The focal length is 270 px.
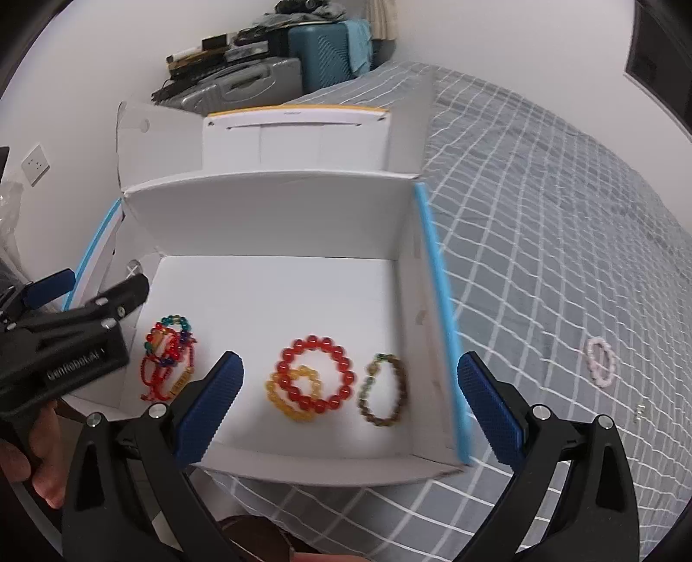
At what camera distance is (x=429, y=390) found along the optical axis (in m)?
0.177

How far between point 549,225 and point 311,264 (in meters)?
0.439

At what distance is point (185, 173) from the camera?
1.164ft

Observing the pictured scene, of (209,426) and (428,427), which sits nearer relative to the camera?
(209,426)

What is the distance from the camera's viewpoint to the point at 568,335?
0.878ft

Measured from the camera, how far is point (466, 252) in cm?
33.4

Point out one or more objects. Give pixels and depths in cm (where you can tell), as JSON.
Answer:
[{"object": "red bracelet", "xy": [318, 374]}, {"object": "white box", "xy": [277, 277], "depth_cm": 30.1}, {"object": "bed", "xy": [562, 242], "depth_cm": 37.3}]

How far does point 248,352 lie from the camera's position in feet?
0.822

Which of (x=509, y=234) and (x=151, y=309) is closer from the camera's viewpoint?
(x=151, y=309)

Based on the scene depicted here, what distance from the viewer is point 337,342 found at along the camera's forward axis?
263 millimetres

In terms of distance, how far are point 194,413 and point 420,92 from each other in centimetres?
31.5

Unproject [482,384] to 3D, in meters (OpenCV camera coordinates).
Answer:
(0.047, 0.038, 0.085)

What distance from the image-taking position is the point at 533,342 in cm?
26.3

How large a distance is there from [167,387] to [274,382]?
0.126 m

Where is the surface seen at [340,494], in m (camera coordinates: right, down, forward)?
(-0.012, 0.187, 0.180)

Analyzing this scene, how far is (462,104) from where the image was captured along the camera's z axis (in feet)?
2.201

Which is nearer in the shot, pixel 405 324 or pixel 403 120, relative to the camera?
pixel 405 324

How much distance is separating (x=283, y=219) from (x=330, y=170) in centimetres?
7.8
